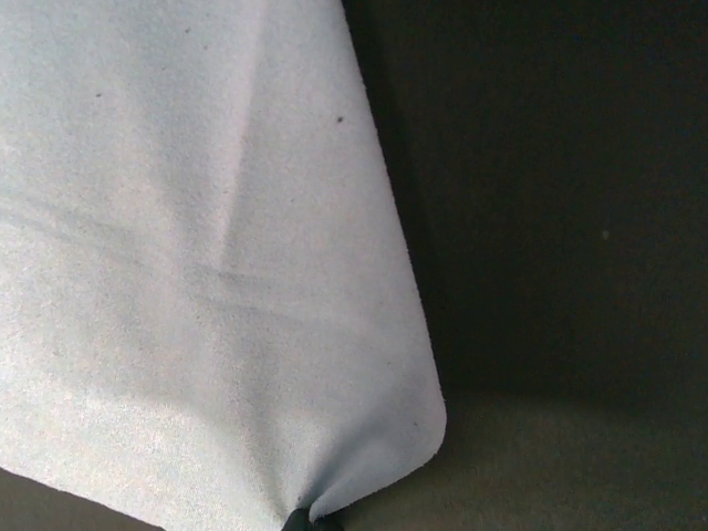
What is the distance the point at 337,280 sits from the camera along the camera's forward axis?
8.0 cm

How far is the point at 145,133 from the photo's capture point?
0.078 meters

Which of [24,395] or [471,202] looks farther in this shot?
[24,395]

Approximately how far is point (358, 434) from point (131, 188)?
6.2 centimetres

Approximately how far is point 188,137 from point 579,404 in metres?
0.084

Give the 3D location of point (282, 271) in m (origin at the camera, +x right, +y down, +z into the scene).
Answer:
(-0.012, 0.001, 0.082)

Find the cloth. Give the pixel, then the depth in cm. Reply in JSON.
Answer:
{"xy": [118, 256], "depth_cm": 8.9}

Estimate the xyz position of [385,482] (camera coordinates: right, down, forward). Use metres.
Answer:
(0.006, 0.042, 0.094)

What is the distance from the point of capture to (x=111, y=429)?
0.104m

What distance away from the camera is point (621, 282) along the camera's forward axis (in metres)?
0.082

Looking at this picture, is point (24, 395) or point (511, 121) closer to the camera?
point (511, 121)

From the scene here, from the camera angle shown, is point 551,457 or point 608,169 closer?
point 608,169

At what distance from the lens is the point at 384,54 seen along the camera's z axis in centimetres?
7.1

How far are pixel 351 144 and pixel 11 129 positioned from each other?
0.065 metres

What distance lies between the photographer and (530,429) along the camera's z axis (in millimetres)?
94

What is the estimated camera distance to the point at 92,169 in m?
0.083

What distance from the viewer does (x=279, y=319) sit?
0.282 feet
